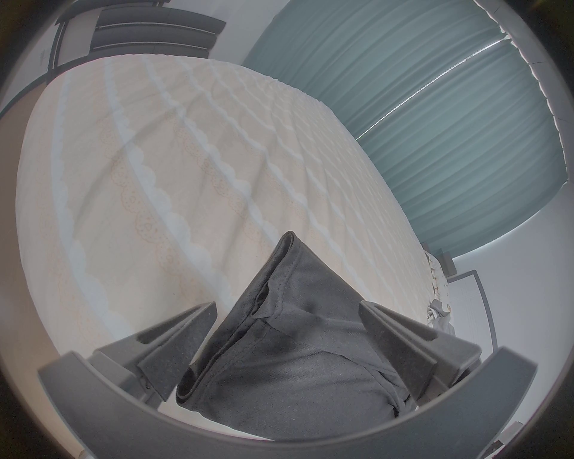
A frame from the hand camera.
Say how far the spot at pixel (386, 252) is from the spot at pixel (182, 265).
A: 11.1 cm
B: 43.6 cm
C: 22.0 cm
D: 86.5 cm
B
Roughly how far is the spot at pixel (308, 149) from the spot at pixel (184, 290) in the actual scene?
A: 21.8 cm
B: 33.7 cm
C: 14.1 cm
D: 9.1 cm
B
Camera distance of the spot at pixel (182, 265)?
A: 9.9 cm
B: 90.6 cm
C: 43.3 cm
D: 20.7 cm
A
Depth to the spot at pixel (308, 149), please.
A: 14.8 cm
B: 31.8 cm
B
